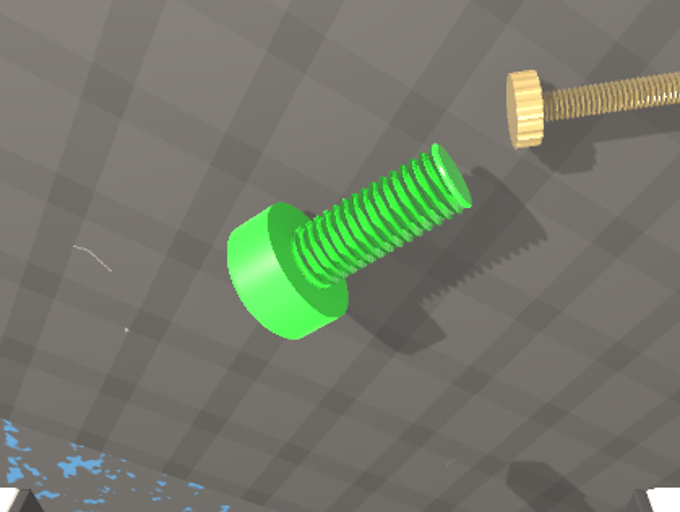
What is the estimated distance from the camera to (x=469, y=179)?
19.3 centimetres

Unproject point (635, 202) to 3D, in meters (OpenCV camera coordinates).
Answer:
(0.091, -0.016, 0.194)

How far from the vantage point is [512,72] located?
0.17 m

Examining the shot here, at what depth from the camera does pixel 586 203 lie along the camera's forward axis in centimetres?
19.5

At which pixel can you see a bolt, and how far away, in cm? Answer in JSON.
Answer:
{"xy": [336, 242], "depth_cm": 17.7}

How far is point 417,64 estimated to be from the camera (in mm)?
174

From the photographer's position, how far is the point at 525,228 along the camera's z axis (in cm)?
20.1

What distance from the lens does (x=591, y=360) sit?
0.23 metres

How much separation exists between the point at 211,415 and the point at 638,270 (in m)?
0.17

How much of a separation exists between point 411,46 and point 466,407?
143 mm

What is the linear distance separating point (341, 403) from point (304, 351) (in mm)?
31

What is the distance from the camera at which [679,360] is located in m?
0.23

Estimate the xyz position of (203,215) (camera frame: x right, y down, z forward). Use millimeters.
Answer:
(-42, -12, 205)

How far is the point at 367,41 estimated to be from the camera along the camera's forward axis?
0.563 ft
